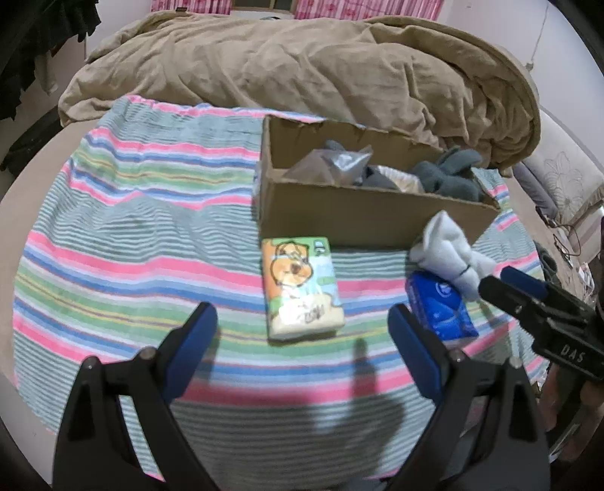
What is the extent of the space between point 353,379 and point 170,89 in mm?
477

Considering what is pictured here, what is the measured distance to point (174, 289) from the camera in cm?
13.7

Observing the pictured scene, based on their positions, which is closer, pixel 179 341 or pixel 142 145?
pixel 179 341

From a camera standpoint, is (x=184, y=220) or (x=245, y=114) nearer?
(x=184, y=220)

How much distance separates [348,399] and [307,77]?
16.57 inches

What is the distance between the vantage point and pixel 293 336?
0.130m

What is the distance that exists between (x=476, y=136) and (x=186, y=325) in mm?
595

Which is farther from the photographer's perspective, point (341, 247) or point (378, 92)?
point (378, 92)

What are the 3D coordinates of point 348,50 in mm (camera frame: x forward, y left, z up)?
(297, -87, 346)

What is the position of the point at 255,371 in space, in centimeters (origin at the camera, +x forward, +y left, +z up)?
(12.3, 2.7, -7.7)

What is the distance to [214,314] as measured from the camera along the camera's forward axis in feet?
0.366

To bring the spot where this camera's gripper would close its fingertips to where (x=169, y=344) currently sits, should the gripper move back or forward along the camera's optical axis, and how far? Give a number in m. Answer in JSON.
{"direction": "back", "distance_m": 0.056}

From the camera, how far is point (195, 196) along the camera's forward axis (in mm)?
226

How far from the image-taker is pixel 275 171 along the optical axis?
0.804 ft

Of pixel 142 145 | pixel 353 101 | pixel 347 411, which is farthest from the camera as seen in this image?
pixel 353 101

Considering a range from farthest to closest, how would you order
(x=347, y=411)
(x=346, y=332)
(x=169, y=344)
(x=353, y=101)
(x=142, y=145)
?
1. (x=353, y=101)
2. (x=142, y=145)
3. (x=346, y=332)
4. (x=347, y=411)
5. (x=169, y=344)

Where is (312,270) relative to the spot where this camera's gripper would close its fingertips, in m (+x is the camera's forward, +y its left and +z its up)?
(0.013, -0.008, 0.019)

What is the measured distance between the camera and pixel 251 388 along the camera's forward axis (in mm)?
117

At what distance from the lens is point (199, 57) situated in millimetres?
288

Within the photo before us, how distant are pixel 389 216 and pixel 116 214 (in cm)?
25.0

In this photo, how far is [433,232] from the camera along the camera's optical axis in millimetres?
164

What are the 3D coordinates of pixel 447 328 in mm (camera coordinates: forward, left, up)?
(144, -113, -65)

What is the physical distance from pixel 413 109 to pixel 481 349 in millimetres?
384

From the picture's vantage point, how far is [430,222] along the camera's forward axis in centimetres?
16.8

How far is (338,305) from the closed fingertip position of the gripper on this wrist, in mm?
24

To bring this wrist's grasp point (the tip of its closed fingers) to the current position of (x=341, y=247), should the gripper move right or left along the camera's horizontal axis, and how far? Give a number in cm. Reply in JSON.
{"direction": "right", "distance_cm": 3.5}
